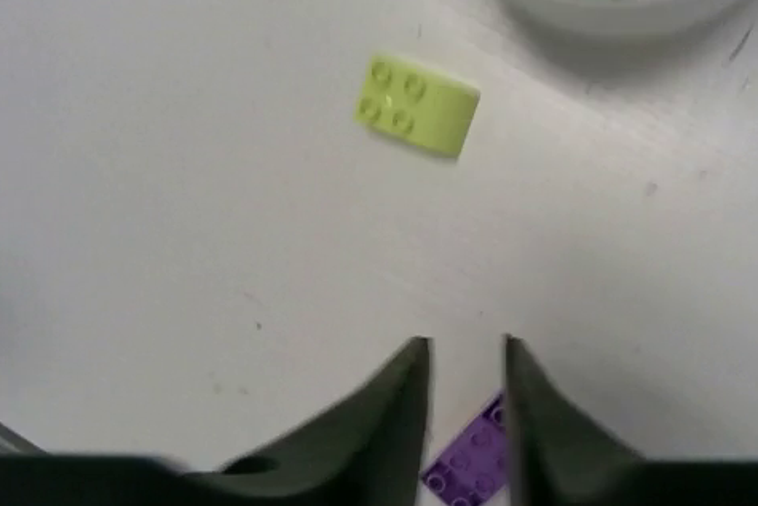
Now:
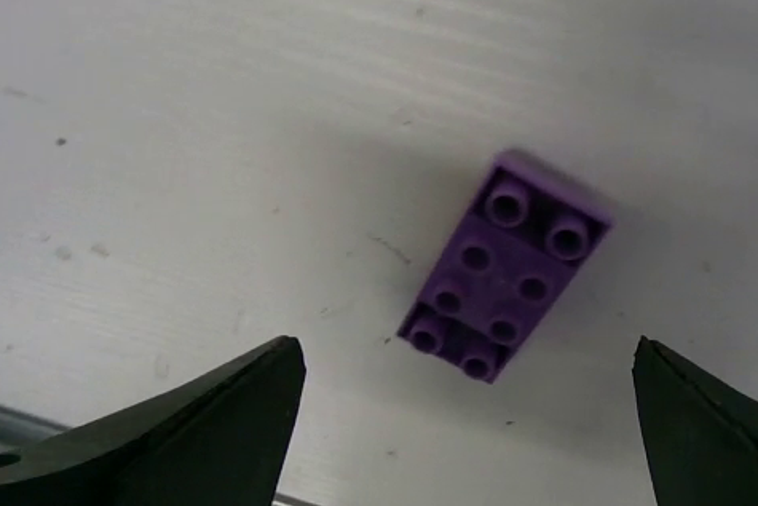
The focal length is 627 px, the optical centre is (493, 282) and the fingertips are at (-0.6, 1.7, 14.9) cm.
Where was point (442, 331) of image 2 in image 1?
[447, 480]
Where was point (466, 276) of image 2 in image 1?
[470, 450]
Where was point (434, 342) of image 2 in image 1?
[441, 486]
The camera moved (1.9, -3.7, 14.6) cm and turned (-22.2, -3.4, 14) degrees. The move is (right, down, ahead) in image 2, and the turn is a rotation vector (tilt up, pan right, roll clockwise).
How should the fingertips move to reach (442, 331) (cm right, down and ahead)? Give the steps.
Same point in image 1: (447, 480)
Lens distortion: small
Without the rotation = (447, 480) rotated by (22.2, 3.4, -14) degrees = (504, 233)
Shift in y = 233 − 331 = -98 px
Pixels from centre = 233 − 282 = -49 px
Depth = (focal length × move down − pixels from centre × move ahead) / shift = (627 × (-3.7) − (-49) × 14.6) / (-98) = (-2319.9 − (-715.4)) / (-98) = -1604.5 / (-98) = 16.4 cm
Right of the camera = (x − centre x) × depth / focal length = (442 − 493) × 16.4 / 627 = -1.3 cm
Down from the camera = (y − centre y) × depth / focal length = (331 − 282) × 16.4 / 627 = 1.3 cm
From the fingertips = (right, down, depth) − fingertips = (-1.3, 1.3, 16.4) − (-0.6, 1.7, 14.9) = (-0.7, -0.4, 1.5) cm
Between the fingers? maybe
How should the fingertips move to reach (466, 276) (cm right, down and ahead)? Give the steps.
Same point in image 1: (470, 450)
Lens distortion: small
Without the rotation = (470, 450) rotated by (22.2, 3.4, -14) degrees = (518, 201)
Shift in y = 201 − 276 = -75 px
Pixels from centre = 201 − 282 = -81 px
Depth = (focal length × move down − pixels from centre × move ahead) / shift = (627 × (-3.7) − (-81) × 14.6) / (-75) = (-2319.9 − (-1182.6)) / (-75) = -1137.3 / (-75) = 15.2 cm
Right of the camera = (x − centre x) × depth / focal length = (466 − 493) × 15.2 / 627 = -0.7 cm
Down from the camera = (y − centre y) × depth / focal length = (276 − 282) × 15.2 / 627 = -0.1 cm
From the fingertips = (right, down, depth) − fingertips = (-0.7, -0.1, 15.2) − (-0.6, 1.7, 14.9) = (-0.1, -1.8, 0.3) cm
Between the fingers? no
